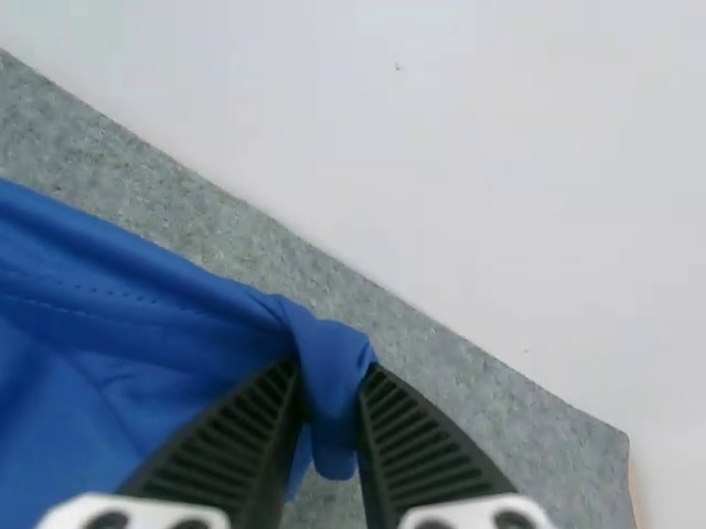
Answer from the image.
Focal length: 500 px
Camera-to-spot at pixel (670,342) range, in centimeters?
40 centimeters
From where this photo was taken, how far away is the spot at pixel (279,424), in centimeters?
10 centimeters
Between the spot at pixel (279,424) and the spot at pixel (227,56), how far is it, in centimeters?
23 centimeters
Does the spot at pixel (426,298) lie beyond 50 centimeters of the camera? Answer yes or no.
no
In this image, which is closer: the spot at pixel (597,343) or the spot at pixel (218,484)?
the spot at pixel (218,484)
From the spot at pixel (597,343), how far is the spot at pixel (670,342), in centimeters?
5 centimeters
